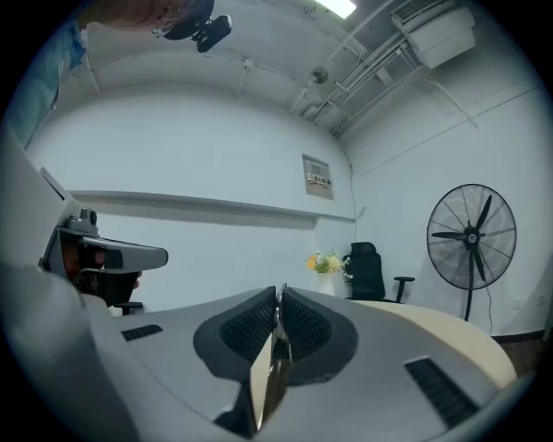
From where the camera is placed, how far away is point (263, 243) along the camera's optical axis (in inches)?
48.04

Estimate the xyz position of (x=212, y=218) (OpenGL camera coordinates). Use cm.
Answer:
(-57.8, 1.8, -107.0)

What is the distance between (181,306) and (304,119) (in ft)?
9.124

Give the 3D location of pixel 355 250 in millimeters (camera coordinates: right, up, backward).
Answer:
(928, -362, -1419)

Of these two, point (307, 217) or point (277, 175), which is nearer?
point (277, 175)

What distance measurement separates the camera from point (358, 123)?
1687mm

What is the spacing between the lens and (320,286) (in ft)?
1.841

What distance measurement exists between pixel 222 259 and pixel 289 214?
0.808 m

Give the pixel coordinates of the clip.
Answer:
(276, 350)

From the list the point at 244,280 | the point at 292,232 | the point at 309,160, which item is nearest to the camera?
the point at 244,280

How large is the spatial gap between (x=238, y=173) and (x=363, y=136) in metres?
2.013

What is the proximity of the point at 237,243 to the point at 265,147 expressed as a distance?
3.404 ft

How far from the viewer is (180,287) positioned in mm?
835

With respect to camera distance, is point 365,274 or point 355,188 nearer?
point 365,274

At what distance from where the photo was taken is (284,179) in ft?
4.246

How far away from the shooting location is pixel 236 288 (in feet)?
3.366

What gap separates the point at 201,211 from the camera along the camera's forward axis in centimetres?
103.8

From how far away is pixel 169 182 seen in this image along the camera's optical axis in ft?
2.682
